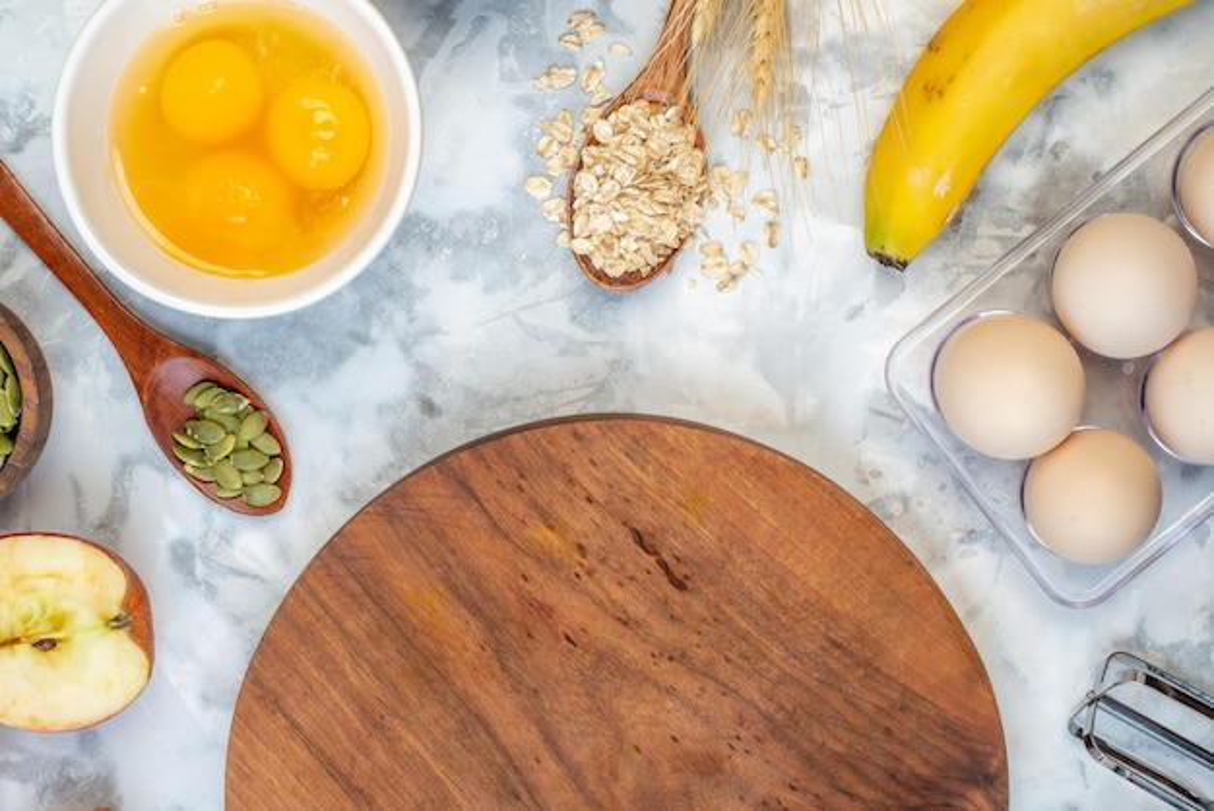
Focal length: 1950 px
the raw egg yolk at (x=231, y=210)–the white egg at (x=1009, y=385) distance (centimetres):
23
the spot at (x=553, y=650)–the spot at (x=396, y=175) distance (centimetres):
15
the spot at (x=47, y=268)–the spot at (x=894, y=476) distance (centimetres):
28
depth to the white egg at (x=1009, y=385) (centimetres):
57
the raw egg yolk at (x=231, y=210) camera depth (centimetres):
58
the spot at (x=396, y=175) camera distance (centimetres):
57
